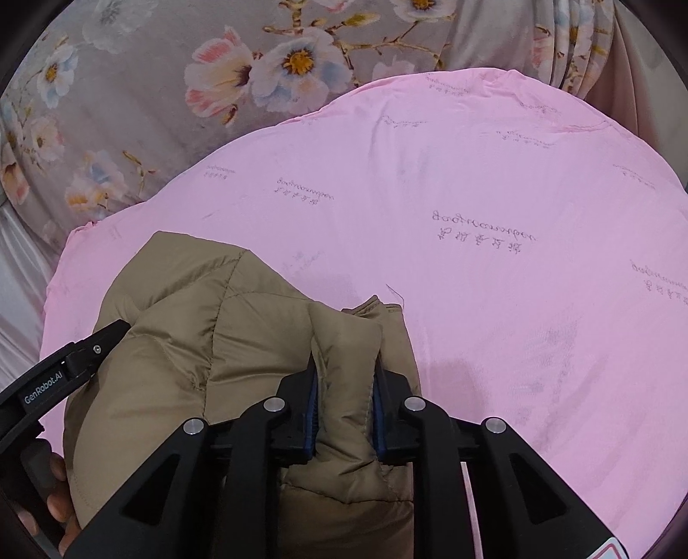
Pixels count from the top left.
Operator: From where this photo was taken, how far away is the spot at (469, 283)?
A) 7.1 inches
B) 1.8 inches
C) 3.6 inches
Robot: A) 7.1 inches
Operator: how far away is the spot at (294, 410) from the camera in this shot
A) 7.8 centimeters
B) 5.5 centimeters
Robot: A) 7.8 centimeters
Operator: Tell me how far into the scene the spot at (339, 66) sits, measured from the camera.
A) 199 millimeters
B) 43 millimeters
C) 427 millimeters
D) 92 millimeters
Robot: C) 427 millimeters
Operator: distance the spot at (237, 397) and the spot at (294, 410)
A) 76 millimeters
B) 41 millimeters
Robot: B) 41 millimeters
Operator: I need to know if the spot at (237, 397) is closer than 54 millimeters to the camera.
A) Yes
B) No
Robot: B) No
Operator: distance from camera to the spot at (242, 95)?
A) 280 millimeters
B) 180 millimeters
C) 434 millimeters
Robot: C) 434 millimeters
